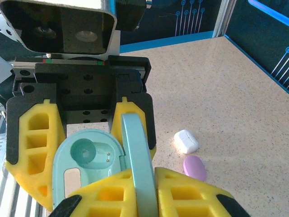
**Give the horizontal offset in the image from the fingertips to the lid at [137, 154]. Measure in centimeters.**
0.4 to the left

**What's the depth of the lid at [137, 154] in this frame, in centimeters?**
7.5

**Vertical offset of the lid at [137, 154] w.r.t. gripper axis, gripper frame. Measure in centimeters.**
2.2 up

